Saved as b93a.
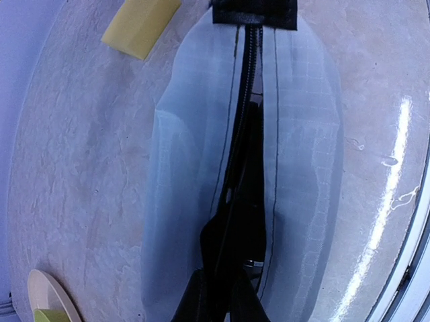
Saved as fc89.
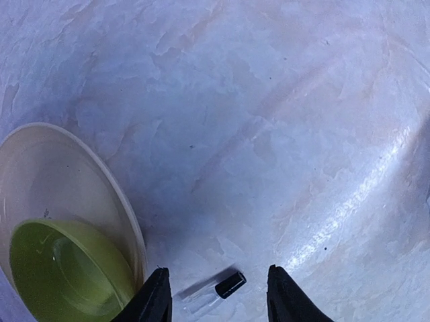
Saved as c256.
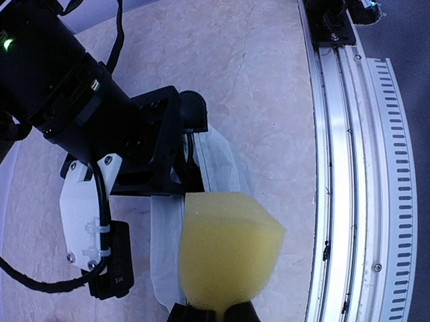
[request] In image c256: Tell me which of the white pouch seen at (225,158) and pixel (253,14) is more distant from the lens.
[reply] pixel (253,14)
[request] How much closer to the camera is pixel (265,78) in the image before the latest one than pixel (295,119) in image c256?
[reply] 13.2 centimeters
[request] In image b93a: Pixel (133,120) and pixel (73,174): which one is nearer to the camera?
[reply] pixel (133,120)
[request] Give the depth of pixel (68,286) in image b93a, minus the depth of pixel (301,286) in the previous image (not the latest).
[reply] 12.5 centimeters
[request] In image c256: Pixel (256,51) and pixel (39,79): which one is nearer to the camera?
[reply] pixel (39,79)
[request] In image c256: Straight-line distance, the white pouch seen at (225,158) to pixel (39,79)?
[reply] ~15.4 centimeters
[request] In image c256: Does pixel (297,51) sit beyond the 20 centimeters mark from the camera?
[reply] yes
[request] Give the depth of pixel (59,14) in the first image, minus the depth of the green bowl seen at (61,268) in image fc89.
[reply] 26.2 centimeters
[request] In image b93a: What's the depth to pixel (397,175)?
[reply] ~13.2 centimeters
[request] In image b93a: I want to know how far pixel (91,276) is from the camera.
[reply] ~25.6 centimeters
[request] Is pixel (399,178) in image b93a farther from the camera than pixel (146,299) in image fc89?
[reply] yes
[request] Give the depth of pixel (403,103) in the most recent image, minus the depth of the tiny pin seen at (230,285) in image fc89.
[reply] 8.6 centimeters
